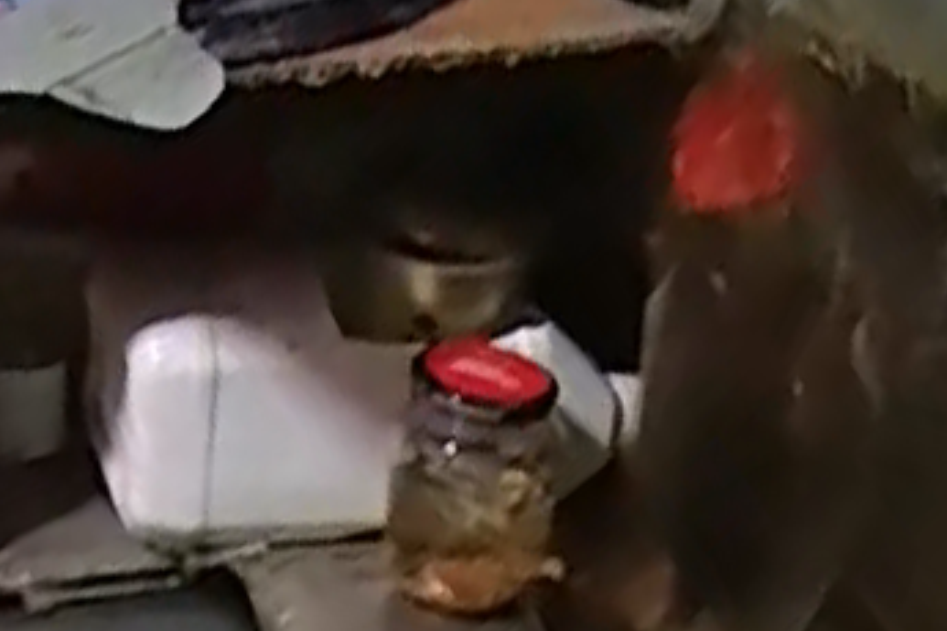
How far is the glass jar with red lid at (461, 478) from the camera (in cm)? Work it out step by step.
Edges: (474, 337), (470, 618)
True span ≈ 14.3 cm
Apparent span = √((474 - 470)² + (618 - 337)²) = 281 px
Focal length ≈ 1900 px
Depth = focal length · true span / apparent span = 1900 · 14.3 / 281 = 96.7 cm
